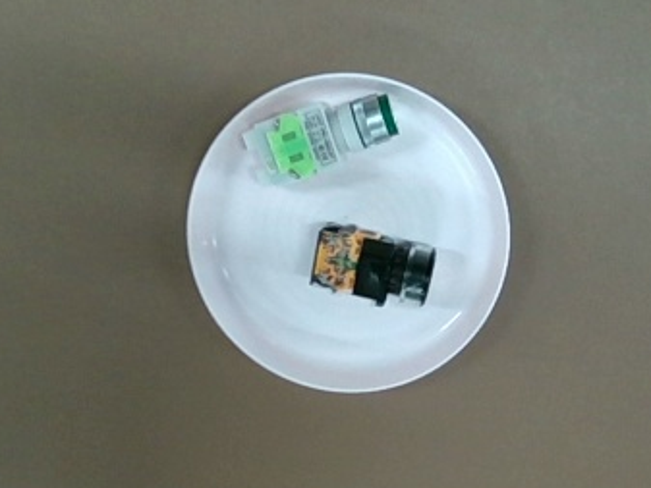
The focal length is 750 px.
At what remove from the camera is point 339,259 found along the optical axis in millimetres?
419

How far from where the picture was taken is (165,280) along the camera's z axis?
0.465m

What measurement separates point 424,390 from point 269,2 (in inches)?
9.58

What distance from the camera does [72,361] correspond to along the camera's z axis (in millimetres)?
483

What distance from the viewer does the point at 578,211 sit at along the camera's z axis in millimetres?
422

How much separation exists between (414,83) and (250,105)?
0.092m

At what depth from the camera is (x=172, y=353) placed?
1.551 feet

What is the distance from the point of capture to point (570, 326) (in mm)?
435

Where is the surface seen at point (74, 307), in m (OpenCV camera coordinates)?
(-0.156, 0.041, 0.476)

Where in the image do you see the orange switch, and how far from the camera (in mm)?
(371, 265), 415 mm

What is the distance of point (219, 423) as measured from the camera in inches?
18.80

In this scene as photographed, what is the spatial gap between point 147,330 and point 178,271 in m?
0.045

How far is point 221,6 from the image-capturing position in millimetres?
430

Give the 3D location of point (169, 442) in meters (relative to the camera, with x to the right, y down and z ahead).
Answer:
(-0.101, 0.130, 0.485)

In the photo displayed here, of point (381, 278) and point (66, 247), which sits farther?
point (66, 247)

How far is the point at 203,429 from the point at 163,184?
0.158 meters

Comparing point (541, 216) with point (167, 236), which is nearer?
point (541, 216)

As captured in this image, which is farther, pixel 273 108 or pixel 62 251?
pixel 62 251
